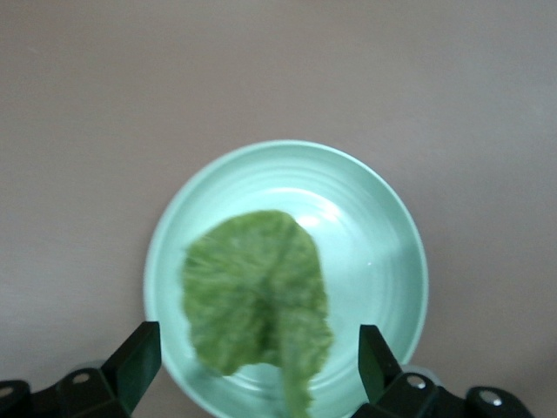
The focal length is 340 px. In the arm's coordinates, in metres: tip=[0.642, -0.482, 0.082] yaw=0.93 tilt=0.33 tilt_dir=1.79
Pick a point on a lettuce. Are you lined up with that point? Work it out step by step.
Lettuce: pixel (256, 293)
Spot straight below the gripper: (245, 320)
Offset right in the picture ≈ 0.007 m
Offset up in the picture ≈ 0.018 m
Picture right, in the arm's axes = (cos(yaw), sin(yaw)) = (cos(0.93), sin(0.93)) = (0.598, 0.802)
Picture up, in the arm's axes = (-sin(yaw), cos(yaw)) = (-0.802, 0.598)
Move = offset right × picture right + offset up × picture up = 0.007 × (0.598, 0.802) + 0.018 × (-0.802, 0.598) = (-0.010, 0.016) m
Target = tip + move = (0.642, -0.482) + (-0.010, 0.016) = (0.632, -0.466) m
Distance to move = √((-0.010)² + 0.016²) = 0.019 m
Lined up (within 0.02 m)? 0.019 < 0.02, so yes
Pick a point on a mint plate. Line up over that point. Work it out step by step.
Mint plate: pixel (387, 260)
Spot straight below the gripper: (245, 320)
Offset right in the picture ≈ 0.116 m
Offset up in the picture ≈ 0.038 m
Picture right, in the arm's axes = (cos(yaw), sin(yaw)) = (cos(0.93), sin(0.93)) = (0.598, 0.802)
Picture up, in the arm's axes = (-sin(yaw), cos(yaw)) = (-0.802, 0.598)
Move = offset right × picture right + offset up × picture up = 0.116 × (0.598, 0.802) + 0.038 × (-0.802, 0.598) = (0.039, 0.116) m
Target = tip + move = (0.642, -0.482) + (0.039, 0.116) = (0.681, -0.366) m
Distance to move = √(0.039² + 0.116²) = 0.122 m
Lined up before moving (within 0.02 m)? 0.122 ≥ 0.02, so no
